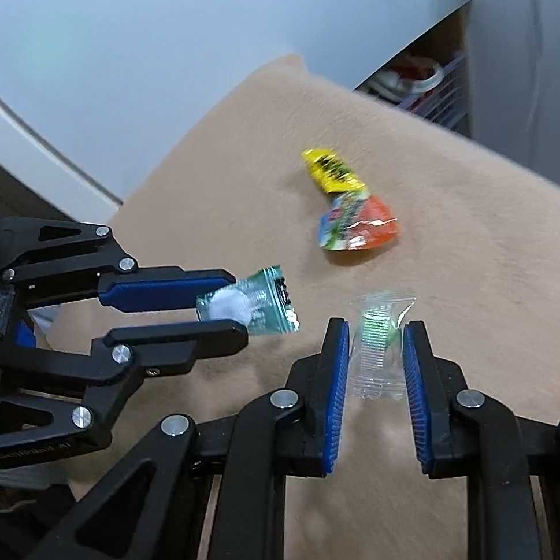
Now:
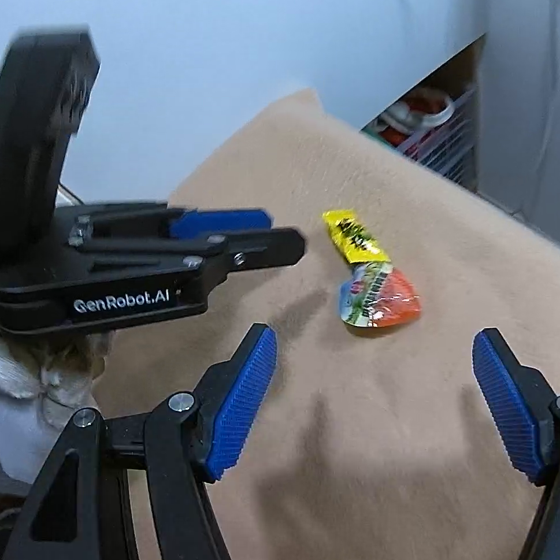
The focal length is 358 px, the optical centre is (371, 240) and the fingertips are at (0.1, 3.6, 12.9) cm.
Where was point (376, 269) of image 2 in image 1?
[353, 197]
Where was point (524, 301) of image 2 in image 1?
[507, 225]
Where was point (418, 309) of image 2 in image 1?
[395, 231]
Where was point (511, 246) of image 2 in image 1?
[493, 175]
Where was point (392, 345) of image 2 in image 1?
[370, 272]
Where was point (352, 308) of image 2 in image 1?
[330, 235]
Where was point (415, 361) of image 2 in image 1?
[394, 287]
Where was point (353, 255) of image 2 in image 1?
[330, 186]
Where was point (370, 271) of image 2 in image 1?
[347, 199]
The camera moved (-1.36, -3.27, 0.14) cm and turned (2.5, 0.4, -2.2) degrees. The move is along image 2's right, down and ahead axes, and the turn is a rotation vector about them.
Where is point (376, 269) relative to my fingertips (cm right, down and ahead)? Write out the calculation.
Match in image 1: (353, 197)
Lens distortion: small
Corrected for the turn = (353, 197) rotated by (-2.5, -0.4, 2.2) degrees = (352, 212)
Shift in y = 212 − 269 = -57 px
Pixels from centre = 212 − 240 = -28 px
Depth = (focal length × move down − pixels from centre × move ahead) ÷ shift = (358 × (-3.27) − (-28) × 0.14) ÷ (-57) = (-1170.66 − (-3.92)) ÷ (-57) = -1166.74 ÷ (-57) = 20.5 cm
Right of the camera = (x − centre x) × depth ÷ focal length = (376 − 371) × 20.5 ÷ 358 = 0.3 cm
Down from the camera = (y − centre y) × depth ÷ focal length = (269 − 240) × 20.5 ÷ 358 = 1.7 cm
Offset = (right, down, depth) − fingertips = (0.3, 1.7, 20.5) − (0.1, 3.6, 12.9) = (0.2, -1.9, 7.6) cm
Would closing now pinch that exact spot? no
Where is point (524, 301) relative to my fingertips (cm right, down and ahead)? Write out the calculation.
Match in image 1: (507, 225)
Lens distortion: too large to triangulate
Depth by eye ≈ 18.9 cm
Right of the camera ≈ 8.8 cm
Down from the camera ≈ 3.5 cm
Offset = (right, down, depth) − fingertips = (8.8, 3.5, 18.9) − (0.1, 3.6, 12.9) = (8.7, -0.1, 6.0) cm
Would closing now pinch that exact spot? no
